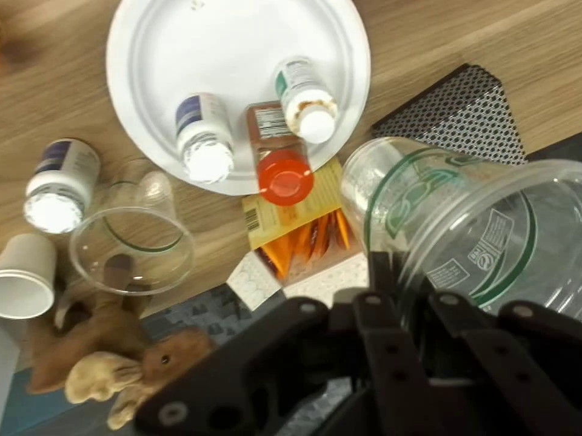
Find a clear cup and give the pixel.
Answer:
(404, 181)

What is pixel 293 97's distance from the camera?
0.337 meters

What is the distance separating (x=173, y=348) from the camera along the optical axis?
40.0cm

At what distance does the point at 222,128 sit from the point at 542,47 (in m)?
0.322

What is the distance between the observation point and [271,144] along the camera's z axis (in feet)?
1.149

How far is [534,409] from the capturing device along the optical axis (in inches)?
2.98

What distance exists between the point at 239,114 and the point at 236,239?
157 mm

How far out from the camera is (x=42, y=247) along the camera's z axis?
0.452 m

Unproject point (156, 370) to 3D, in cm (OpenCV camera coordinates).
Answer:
(-11.5, 13.2, 38.8)

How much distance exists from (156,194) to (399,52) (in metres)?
0.252

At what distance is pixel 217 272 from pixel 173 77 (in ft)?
0.805

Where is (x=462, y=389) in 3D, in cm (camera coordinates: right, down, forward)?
(3.6, 3.6, 9.2)

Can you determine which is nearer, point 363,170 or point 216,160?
point 363,170

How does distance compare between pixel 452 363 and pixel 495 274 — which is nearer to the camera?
pixel 452 363

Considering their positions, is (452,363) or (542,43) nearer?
(452,363)

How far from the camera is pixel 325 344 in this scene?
0.118 m

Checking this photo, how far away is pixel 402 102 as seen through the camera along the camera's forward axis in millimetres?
438

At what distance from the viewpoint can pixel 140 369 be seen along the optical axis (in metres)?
0.393
